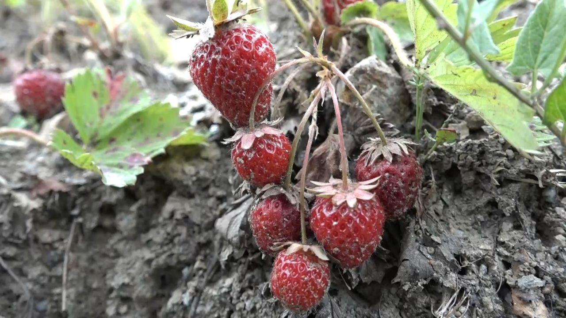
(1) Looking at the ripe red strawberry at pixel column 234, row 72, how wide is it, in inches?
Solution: 1.0 in
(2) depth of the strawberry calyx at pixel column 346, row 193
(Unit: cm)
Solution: 16.8 cm
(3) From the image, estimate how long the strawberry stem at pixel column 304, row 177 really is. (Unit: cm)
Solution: 4.1 cm
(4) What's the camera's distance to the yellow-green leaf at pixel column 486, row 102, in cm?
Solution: 16.8 cm
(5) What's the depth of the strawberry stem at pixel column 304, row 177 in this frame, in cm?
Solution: 17.4 cm
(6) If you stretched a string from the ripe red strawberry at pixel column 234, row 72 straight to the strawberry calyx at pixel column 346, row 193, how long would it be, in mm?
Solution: 53 mm
